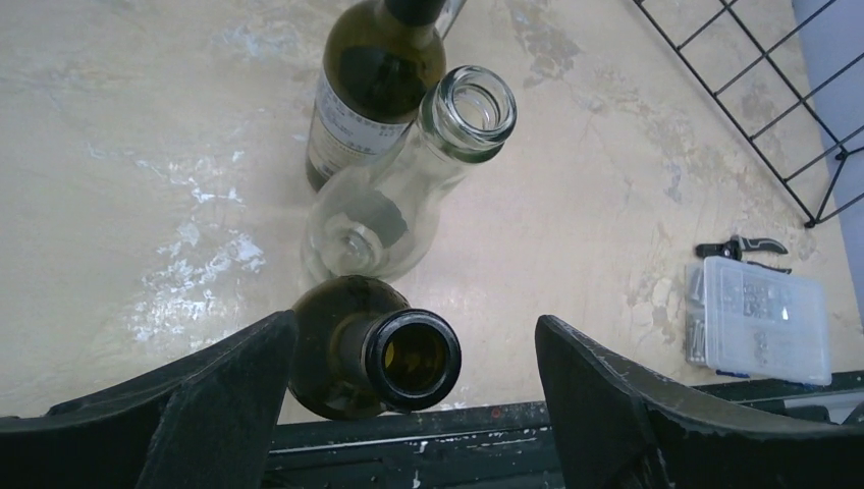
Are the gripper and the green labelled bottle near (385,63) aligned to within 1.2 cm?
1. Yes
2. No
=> 2.
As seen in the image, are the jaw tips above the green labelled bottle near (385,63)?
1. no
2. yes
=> 1.
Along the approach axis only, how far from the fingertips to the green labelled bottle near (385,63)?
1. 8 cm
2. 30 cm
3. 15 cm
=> 3.
